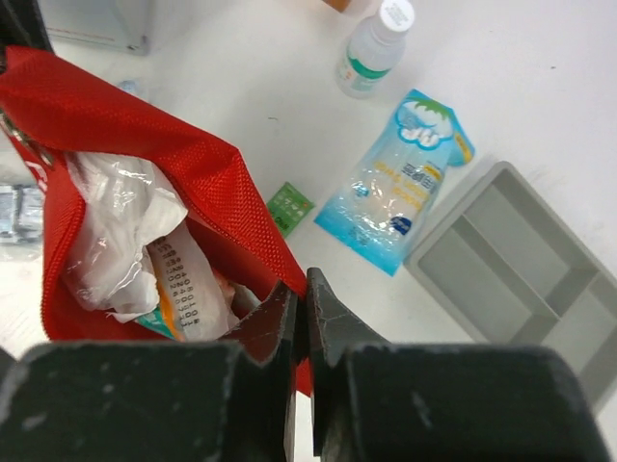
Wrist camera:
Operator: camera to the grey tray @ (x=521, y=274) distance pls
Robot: about 0.385 m
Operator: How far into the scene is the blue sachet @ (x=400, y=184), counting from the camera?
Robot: about 0.359 m
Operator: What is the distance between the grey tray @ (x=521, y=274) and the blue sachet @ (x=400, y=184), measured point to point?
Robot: about 0.161 m
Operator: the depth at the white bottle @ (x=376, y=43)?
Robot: about 0.297 m
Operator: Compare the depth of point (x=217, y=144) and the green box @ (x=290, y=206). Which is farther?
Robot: the green box @ (x=290, y=206)
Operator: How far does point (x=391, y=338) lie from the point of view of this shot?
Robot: about 0.362 m
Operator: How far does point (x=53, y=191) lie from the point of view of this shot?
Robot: about 0.132 m
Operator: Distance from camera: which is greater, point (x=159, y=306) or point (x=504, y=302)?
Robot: point (x=504, y=302)
